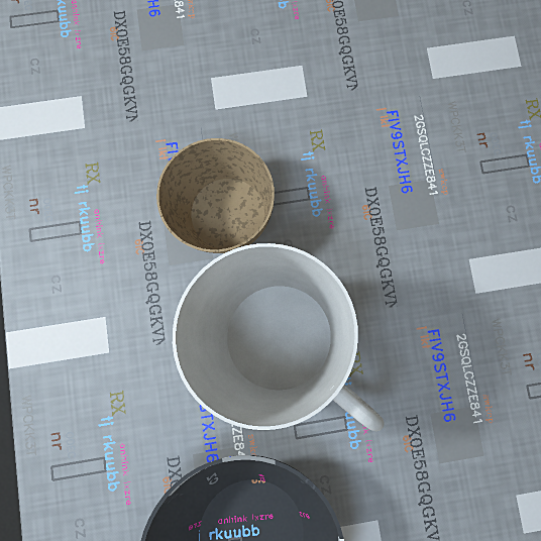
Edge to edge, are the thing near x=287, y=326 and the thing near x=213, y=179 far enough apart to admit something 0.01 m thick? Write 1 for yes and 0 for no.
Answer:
1
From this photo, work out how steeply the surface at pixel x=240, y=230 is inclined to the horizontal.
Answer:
around 0°
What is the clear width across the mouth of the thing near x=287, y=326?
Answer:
around 0.10 m
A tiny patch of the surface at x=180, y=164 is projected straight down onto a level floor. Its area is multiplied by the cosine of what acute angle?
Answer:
around 83°
